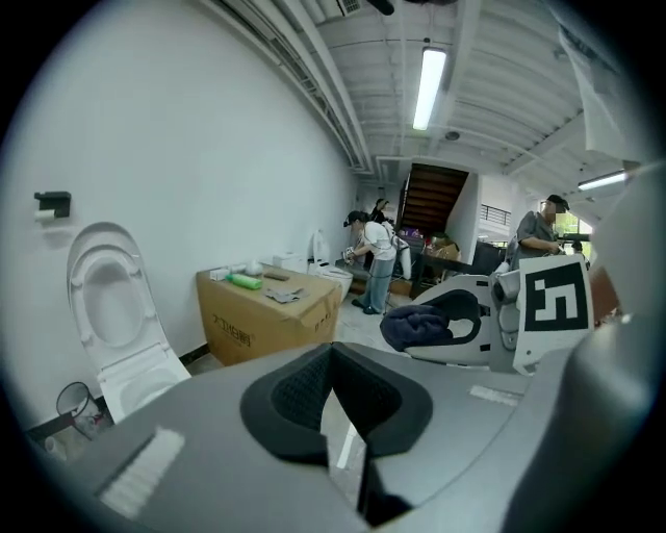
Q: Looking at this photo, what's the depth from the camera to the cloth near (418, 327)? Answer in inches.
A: ~6.2 in.
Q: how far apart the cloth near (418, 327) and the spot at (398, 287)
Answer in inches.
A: ~115.9 in.
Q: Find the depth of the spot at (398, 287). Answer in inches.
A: ~111.6 in.
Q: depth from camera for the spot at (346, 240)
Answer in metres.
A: ~3.708 m.
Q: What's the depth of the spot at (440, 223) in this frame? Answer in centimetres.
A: ~370.1 cm.
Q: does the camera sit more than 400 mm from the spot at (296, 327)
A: Yes.
